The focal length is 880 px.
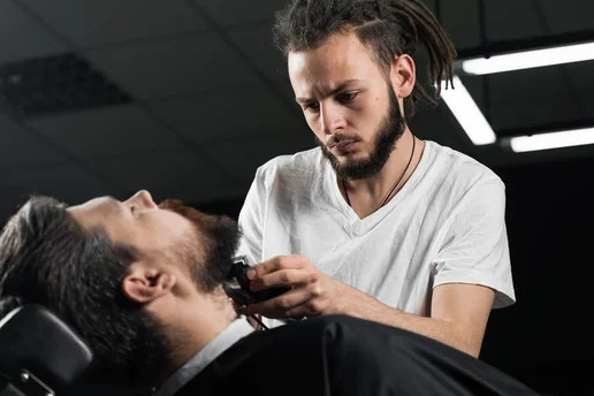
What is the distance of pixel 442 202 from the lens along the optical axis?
199 cm

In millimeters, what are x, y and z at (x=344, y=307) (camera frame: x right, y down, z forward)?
(86, 197, 1584)

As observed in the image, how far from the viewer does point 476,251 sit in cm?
186

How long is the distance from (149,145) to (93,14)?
114cm

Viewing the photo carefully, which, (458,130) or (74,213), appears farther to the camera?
(458,130)

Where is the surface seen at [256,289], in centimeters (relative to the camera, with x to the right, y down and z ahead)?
(-7, 16, 152)

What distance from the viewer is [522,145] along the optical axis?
5.19 metres

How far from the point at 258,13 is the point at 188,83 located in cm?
71

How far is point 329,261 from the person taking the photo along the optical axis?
202cm

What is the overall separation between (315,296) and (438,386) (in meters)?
0.38

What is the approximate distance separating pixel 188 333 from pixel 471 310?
26.4 inches

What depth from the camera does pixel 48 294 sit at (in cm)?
135

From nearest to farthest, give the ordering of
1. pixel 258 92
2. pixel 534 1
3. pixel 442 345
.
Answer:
pixel 442 345, pixel 534 1, pixel 258 92

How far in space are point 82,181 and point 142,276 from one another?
4.65 m

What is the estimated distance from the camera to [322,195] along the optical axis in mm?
2132

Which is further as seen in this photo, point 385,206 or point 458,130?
point 458,130

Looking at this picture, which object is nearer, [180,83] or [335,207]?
[335,207]

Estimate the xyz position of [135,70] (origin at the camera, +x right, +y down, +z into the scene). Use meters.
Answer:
(-0.89, -0.70, 4.88)

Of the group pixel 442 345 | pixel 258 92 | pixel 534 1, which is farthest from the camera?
pixel 258 92

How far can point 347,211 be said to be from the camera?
207 centimetres

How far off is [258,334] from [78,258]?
0.31 meters

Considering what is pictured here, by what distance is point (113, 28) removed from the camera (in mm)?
4603

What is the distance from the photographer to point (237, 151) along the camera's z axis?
18.6 ft
